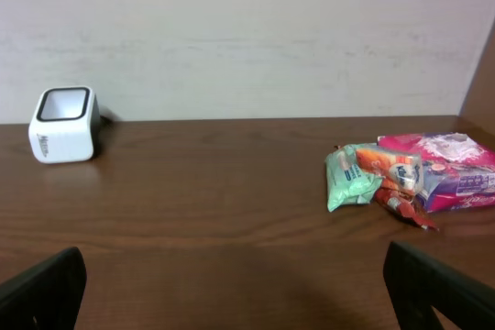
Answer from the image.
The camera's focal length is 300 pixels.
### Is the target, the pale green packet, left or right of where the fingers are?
For the pale green packet, it's right.

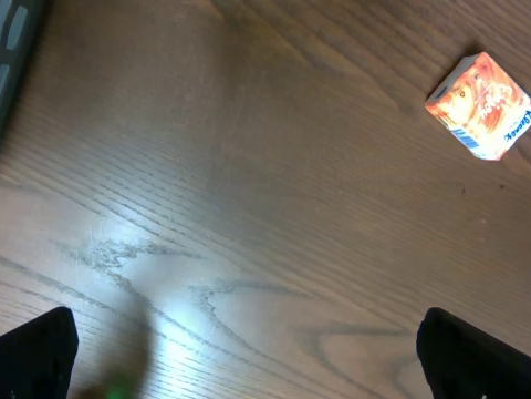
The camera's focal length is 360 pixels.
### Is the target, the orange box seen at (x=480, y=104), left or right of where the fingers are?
For the orange box, it's right.

